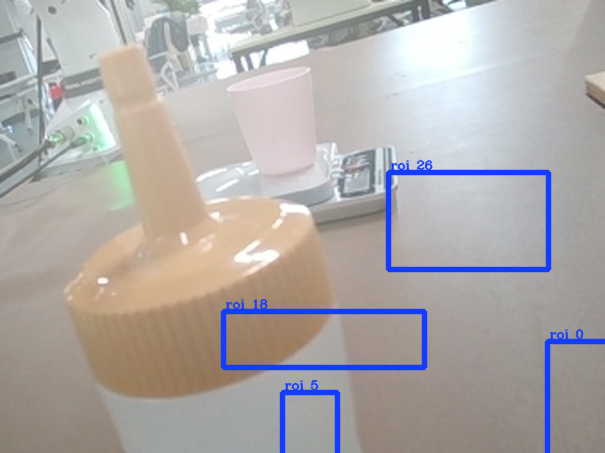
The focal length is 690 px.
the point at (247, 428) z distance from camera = 12.4cm.
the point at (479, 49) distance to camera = 119.3cm.
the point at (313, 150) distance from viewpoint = 63.6cm.
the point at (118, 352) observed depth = 12.0cm.
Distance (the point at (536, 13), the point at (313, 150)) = 93.9cm.
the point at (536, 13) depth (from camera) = 139.8cm.
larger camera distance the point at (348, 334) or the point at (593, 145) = The point at (593, 145).
